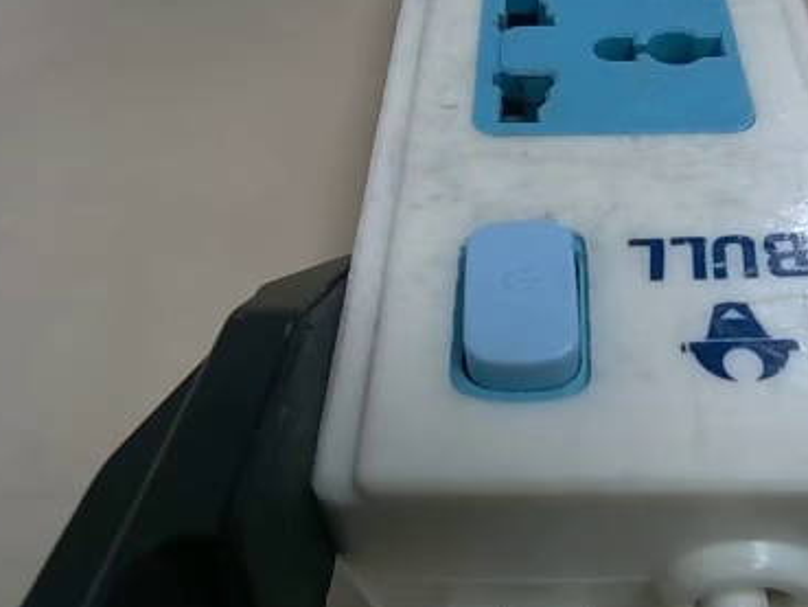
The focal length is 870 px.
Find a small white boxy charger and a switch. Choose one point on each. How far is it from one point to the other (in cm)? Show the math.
Small white boxy charger: pixel (631, 388), depth ≈ 7.5 cm
Switch: pixel (520, 334), depth ≈ 7.5 cm
Offset in the image plane ≈ 1.1 cm
Depth offset = 7.5 - 7.5 = 0.0 cm
Total distance = sqrt(offset in the image plane^2 + depth offset^2) = sqrt(1.1^2 + 0.0^2) = 1.1 cm
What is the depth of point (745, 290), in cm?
8.1
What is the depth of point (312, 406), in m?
0.074
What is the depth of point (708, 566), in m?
0.074
